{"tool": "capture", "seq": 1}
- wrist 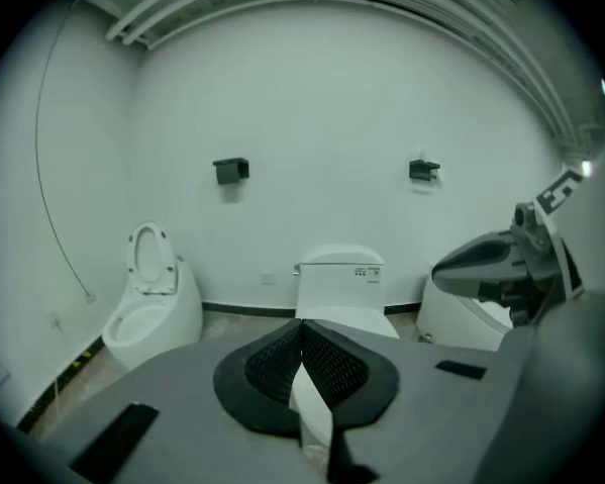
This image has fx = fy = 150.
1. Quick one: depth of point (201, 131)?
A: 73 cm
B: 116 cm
A
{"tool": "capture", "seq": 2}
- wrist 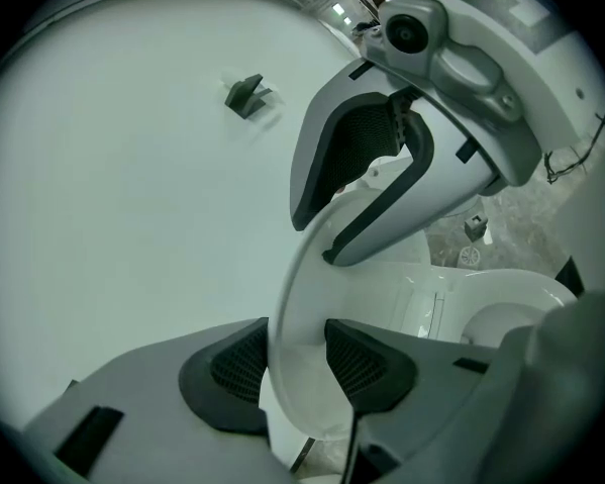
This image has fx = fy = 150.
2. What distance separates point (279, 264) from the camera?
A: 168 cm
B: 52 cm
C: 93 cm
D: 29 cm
B
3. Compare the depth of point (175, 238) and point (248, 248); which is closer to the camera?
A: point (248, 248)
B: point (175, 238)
B
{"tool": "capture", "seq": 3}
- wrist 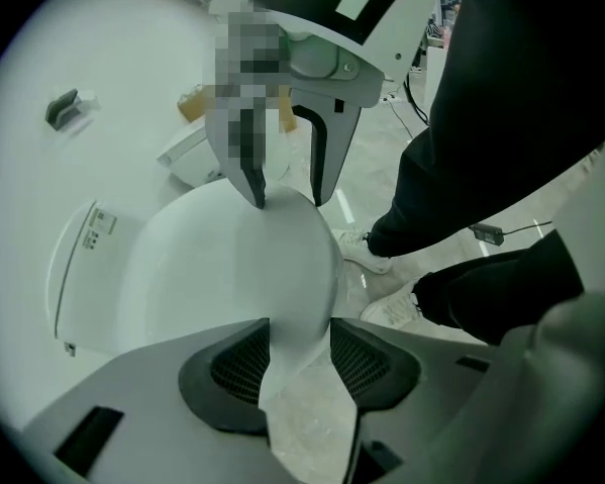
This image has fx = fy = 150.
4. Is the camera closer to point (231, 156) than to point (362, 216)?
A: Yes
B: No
A
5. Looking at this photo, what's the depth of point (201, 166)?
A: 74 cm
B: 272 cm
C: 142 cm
A
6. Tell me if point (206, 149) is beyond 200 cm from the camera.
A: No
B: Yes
A
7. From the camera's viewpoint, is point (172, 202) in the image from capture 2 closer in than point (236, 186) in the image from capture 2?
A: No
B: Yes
B
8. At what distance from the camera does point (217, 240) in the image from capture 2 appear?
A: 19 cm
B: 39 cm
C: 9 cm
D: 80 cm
B
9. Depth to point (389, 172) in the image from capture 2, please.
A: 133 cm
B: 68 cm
B
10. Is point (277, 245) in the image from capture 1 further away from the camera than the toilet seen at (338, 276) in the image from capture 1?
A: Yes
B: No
A
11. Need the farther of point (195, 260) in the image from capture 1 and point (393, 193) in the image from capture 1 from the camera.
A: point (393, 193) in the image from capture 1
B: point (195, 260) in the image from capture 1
B
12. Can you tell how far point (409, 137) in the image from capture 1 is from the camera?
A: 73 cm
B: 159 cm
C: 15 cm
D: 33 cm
A
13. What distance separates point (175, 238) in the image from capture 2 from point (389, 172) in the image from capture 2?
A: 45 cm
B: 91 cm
B
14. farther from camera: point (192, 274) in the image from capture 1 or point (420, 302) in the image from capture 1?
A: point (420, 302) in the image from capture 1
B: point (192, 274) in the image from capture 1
A
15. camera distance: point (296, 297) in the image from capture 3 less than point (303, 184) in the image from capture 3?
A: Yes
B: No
A
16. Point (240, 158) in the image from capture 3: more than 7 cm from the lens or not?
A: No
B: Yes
B
